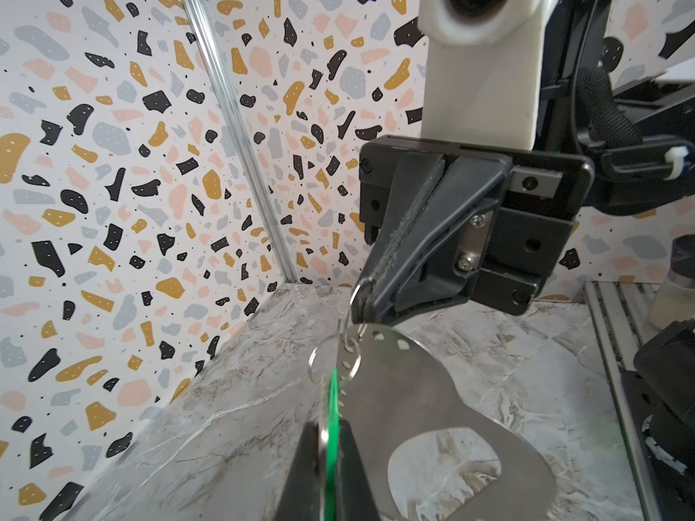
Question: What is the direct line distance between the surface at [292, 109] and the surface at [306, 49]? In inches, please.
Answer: They're about 4.5 in apart.

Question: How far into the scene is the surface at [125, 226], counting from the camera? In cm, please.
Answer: I'd estimate 52.9 cm.

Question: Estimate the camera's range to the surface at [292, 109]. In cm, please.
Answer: It's about 68.9 cm away.

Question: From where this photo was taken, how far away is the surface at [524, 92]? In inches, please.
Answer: Looks like 4.9 in.

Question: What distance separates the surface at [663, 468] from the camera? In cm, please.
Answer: The depth is 34.3 cm.

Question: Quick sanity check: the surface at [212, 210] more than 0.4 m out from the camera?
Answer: yes

